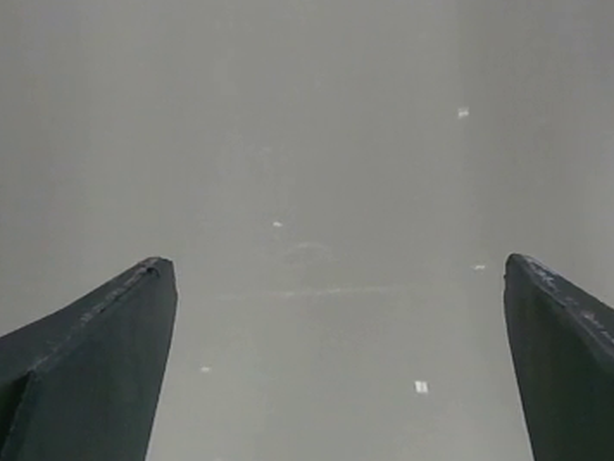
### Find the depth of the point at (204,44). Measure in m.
The point at (204,44) is at a depth of 0.397 m.

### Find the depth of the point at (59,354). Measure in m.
The point at (59,354) is at a depth of 0.093 m.

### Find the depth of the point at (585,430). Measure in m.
The point at (585,430) is at a depth of 0.100 m.

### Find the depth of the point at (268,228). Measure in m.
The point at (268,228) is at a depth of 0.409 m.

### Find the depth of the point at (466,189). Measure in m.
The point at (466,189) is at a depth of 0.463 m.

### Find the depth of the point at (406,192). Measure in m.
The point at (406,192) is at a depth of 0.446 m.

